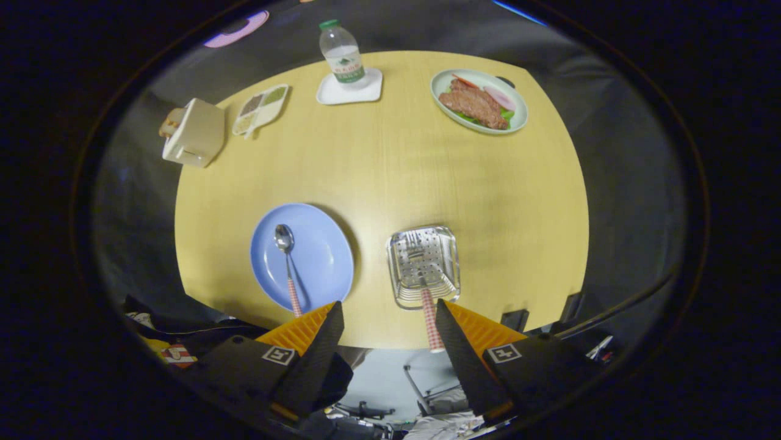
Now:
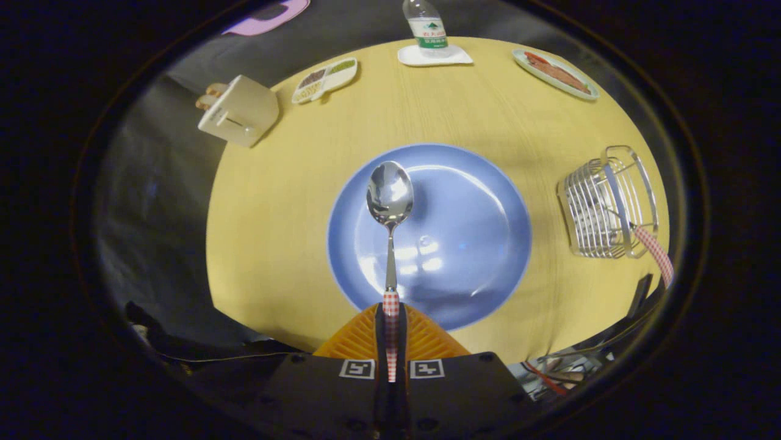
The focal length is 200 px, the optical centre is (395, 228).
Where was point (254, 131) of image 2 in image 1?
[205, 158]
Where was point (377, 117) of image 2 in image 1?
[285, 165]
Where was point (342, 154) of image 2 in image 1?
[261, 196]
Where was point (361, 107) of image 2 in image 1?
[277, 151]
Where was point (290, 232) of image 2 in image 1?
[234, 246]
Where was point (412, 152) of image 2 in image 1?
[296, 206]
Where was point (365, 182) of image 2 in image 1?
[271, 223]
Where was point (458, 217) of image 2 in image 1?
[322, 251]
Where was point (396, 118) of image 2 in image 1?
[296, 168]
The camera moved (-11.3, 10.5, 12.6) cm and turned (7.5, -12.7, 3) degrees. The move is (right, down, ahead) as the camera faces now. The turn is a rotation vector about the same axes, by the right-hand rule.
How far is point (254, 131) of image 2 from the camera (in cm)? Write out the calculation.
Same point in image 1: (205, 158)
Lens distortion: too large to triangulate
Depth ≈ 30.9 cm
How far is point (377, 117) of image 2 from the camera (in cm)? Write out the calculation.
Same point in image 1: (285, 165)
Lens distortion: too large to triangulate
Depth ≈ 25.6 cm
